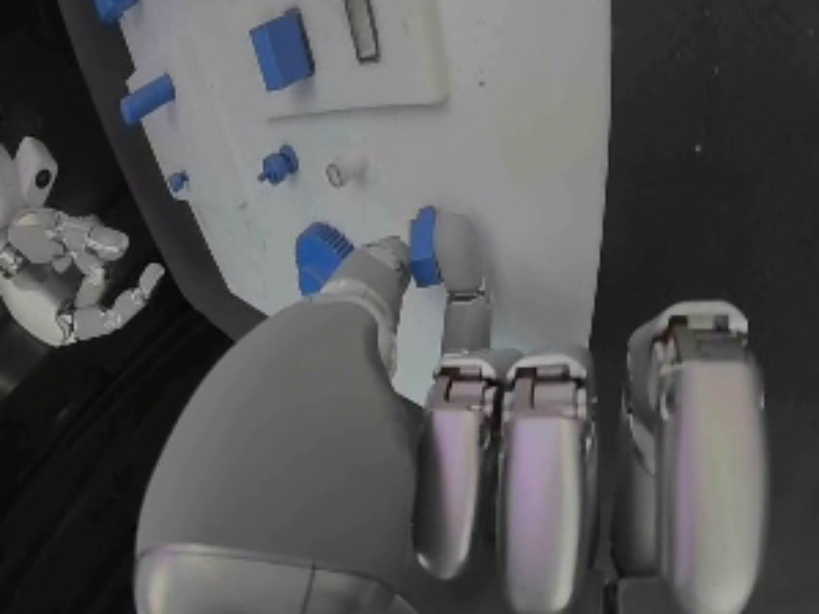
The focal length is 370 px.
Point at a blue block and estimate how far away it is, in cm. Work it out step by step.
Position in the image: (283, 53)
Edges: (272, 20), (293, 82)
Apparent size = √((293 - 272)² + (82 - 20)²) = 65 px
Actual size ≈ 2.1 cm
Depth = focal length · actual size / apparent size = 370 · 2.1 / 65 = 12.0 cm
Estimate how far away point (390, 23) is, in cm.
10.1
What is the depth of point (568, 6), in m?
0.08
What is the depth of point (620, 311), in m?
0.12
